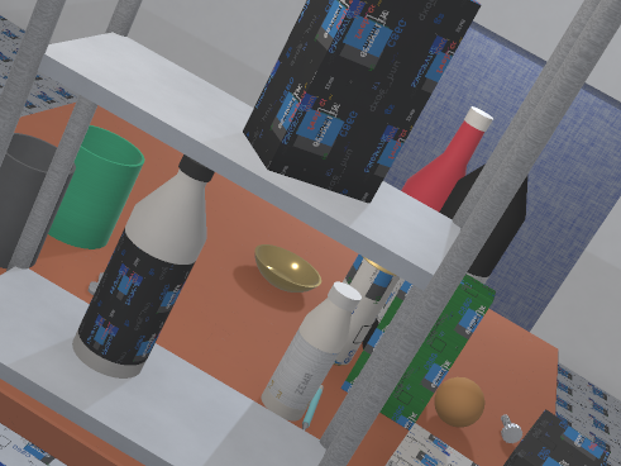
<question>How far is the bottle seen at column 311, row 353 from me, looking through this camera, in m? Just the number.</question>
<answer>0.959</answer>
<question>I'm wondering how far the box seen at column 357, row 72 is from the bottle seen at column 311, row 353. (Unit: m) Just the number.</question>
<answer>0.324</answer>
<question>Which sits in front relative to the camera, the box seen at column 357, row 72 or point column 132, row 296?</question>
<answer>box seen at column 357, row 72</answer>
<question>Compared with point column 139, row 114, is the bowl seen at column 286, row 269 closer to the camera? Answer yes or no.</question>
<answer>no</answer>
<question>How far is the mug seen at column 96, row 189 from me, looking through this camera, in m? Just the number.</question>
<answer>1.067</answer>
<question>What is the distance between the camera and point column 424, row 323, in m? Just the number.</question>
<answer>0.724</answer>
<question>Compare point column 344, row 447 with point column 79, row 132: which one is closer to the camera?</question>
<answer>point column 344, row 447</answer>
